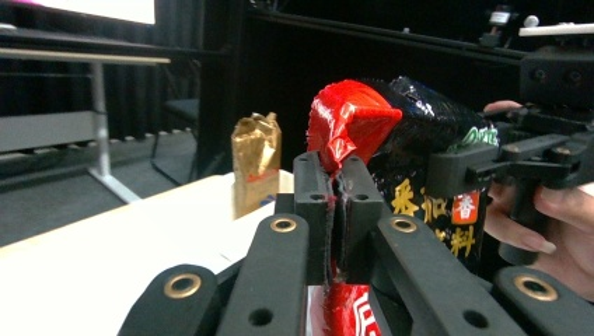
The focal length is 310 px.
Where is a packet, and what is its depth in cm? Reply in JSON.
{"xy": [257, 132], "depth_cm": 40.6}
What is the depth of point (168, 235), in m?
0.436
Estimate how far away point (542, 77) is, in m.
0.198
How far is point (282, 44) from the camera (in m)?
1.230
